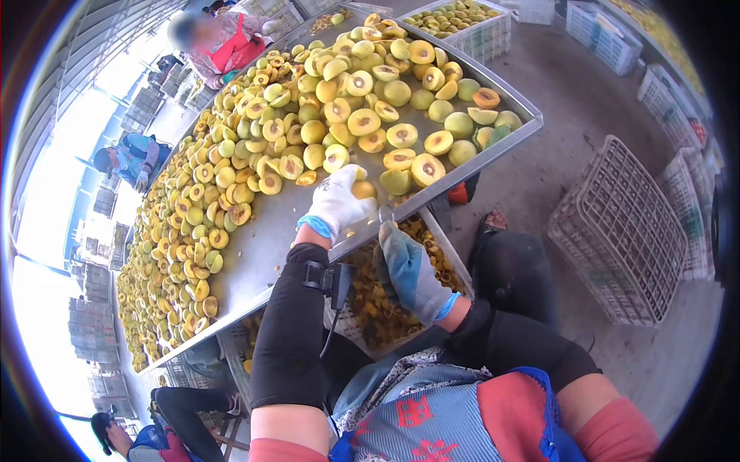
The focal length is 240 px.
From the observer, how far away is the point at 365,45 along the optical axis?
0.447m

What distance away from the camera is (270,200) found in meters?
0.576

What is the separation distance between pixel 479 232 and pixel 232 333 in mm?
933

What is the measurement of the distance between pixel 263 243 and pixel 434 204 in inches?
16.12

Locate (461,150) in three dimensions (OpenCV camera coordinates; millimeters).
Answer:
(164, -137, 386)

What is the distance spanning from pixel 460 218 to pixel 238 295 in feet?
2.382

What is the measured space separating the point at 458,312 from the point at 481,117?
0.348m

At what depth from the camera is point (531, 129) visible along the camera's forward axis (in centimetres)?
31.7

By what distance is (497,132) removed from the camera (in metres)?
0.364

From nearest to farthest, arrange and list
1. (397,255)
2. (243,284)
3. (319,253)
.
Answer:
(397,255) < (319,253) < (243,284)

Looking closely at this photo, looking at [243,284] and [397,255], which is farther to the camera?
[243,284]

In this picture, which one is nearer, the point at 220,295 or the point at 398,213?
the point at 398,213

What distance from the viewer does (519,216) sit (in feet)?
2.330

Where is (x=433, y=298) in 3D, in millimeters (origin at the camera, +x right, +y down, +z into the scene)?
(77, 86, 271)

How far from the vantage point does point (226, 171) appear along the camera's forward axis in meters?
0.571

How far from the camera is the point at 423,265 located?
0.300 m

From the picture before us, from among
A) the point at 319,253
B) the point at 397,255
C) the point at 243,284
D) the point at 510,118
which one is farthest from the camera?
the point at 243,284

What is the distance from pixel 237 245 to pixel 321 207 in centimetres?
37.8

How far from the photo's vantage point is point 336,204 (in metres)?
0.366

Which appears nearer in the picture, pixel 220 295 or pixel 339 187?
pixel 339 187

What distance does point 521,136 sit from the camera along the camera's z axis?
324 mm

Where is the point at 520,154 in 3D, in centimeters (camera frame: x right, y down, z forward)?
(58.6, -28.0, 75.1)

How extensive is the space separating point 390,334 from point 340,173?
44.4 cm
